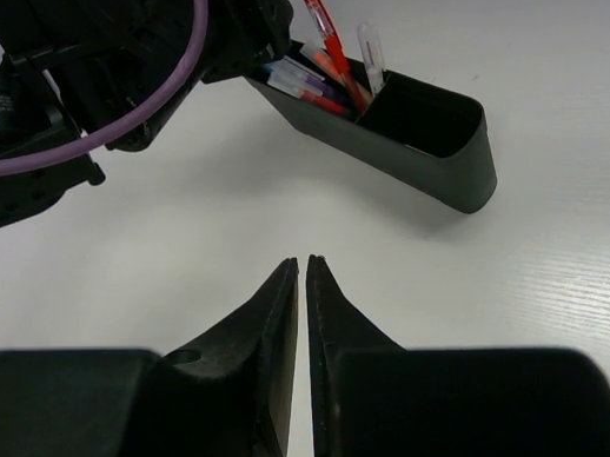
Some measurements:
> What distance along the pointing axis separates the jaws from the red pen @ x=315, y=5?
26.9 cm.
